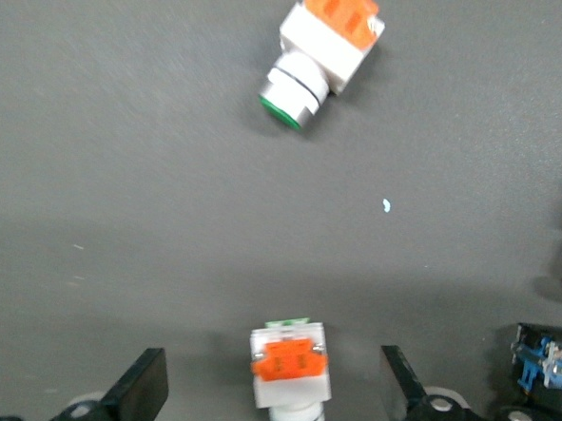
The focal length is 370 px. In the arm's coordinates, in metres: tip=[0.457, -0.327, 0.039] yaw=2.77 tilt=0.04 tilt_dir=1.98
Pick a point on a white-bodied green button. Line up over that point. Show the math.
White-bodied green button: at (290, 385)
Where the gripper would land: (275, 354)
Gap right in the image ≈ 0.007 m
Gap up in the image ≈ -0.015 m
Image right, in the arm's axes = (cos(yaw), sin(yaw)) = (cos(2.77), sin(2.77)) = (-0.932, 0.363)
Image up, in the arm's axes = (-sin(yaw), cos(yaw)) = (-0.363, -0.932)
Move = gap right × image right + gap up × image up = 0.007 × (-0.932, 0.363) + (-0.015) × (-0.363, -0.932) = (-0.001, 0.017) m
New position = tip + move = (0.457, -0.327) + (-0.001, 0.017) = (0.456, -0.310) m
Length of the move = √((-0.001)² + 0.017²) = 0.017 m
Lined up before the move (within 0.02 m)? 0.017 < 0.02, so yes
